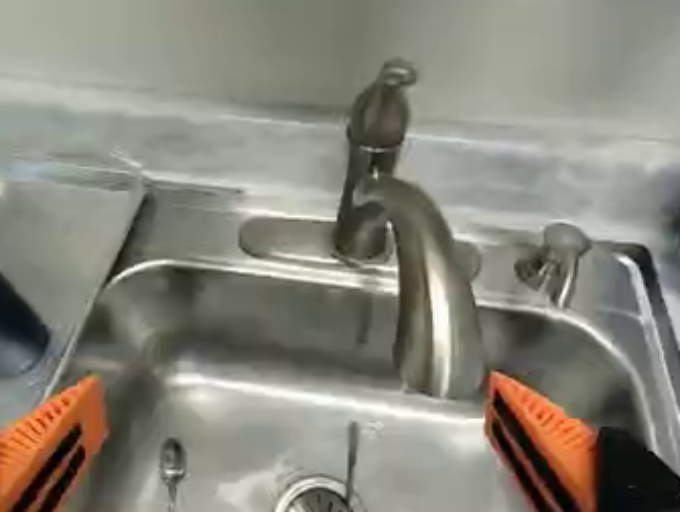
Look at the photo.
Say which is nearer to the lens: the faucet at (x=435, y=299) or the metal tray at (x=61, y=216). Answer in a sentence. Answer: Measured from the camera, the closer of the faucet at (x=435, y=299) and the metal tray at (x=61, y=216) is the faucet.
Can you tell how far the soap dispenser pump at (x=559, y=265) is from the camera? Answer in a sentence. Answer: The distance between the lens and the soap dispenser pump at (x=559, y=265) is 489mm.
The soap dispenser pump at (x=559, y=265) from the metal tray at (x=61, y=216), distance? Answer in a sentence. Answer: The estimated distance from the metal tray at (x=61, y=216) to the soap dispenser pump at (x=559, y=265) is 535mm.
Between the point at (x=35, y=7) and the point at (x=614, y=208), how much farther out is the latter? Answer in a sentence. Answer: The depth gap between the point at (x=35, y=7) and the farther point at (x=614, y=208) is 105mm.
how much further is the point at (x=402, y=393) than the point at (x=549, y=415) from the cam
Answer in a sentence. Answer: The distance from the camera to the point at (x=402, y=393) minus the distance to the point at (x=549, y=415) comes out to 480mm.
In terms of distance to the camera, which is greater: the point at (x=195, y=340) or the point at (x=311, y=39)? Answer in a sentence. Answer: As for the point at (x=195, y=340) and the point at (x=311, y=39), the farther away is the point at (x=195, y=340).
